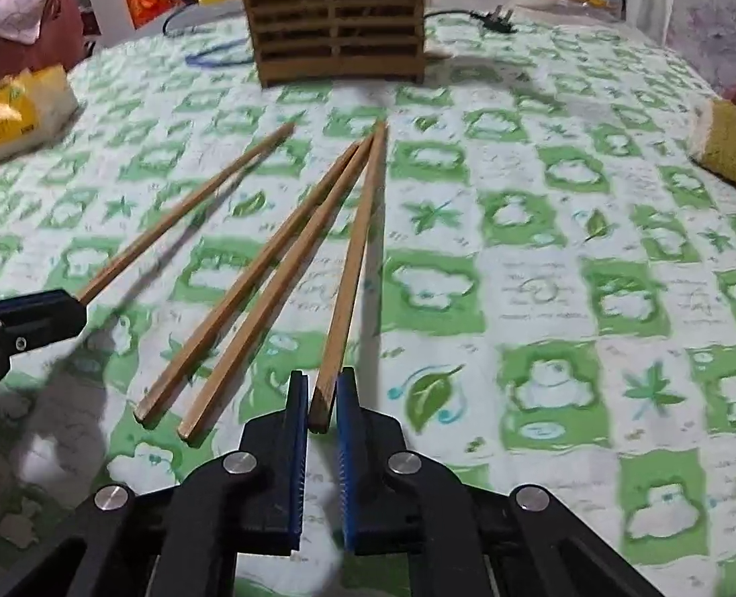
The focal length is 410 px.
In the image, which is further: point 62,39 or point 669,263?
point 62,39

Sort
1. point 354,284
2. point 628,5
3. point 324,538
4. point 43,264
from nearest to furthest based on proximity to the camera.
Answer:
point 324,538
point 354,284
point 43,264
point 628,5

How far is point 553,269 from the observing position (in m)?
0.174

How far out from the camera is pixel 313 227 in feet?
0.640

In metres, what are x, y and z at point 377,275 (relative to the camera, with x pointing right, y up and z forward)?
(0.004, 0.010, 0.177)

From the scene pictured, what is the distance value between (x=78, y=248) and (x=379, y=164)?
18.5 centimetres

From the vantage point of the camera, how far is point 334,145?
244 millimetres

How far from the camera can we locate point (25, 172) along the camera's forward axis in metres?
0.263

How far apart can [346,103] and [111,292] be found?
209mm

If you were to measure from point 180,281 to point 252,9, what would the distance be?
0.771ft

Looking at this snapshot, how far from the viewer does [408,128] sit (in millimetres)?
254

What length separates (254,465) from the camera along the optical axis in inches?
2.99

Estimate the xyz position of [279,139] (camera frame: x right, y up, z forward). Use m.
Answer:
(-0.057, 0.104, 0.253)

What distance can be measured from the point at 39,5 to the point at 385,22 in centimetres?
182.0

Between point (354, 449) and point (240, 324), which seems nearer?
point (354, 449)

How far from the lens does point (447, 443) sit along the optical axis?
130 millimetres

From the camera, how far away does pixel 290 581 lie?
0.102 m

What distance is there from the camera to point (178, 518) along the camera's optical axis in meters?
0.059

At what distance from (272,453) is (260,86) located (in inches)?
12.72

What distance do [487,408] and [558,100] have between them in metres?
0.268

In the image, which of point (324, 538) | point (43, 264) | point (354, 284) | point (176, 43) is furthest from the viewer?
point (176, 43)

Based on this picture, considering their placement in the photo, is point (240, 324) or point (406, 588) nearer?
point (406, 588)

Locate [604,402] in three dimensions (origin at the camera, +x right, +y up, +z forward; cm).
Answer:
(9.0, -3.9, 13.4)
